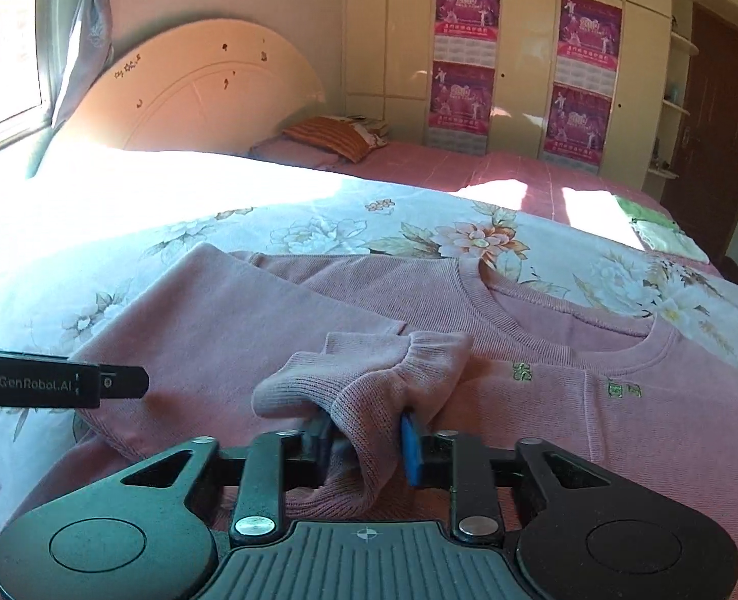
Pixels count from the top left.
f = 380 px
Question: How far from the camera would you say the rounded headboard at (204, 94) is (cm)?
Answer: It's roughly 121.5 cm from the lens.

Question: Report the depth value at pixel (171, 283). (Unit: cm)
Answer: Approximately 27.4 cm.

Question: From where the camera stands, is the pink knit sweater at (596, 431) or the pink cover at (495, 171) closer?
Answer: I'd say the pink knit sweater.

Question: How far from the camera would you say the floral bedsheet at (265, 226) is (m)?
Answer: About 0.380 m.

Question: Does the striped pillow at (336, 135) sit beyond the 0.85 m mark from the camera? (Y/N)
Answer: Y

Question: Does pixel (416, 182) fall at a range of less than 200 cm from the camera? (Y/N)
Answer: Y

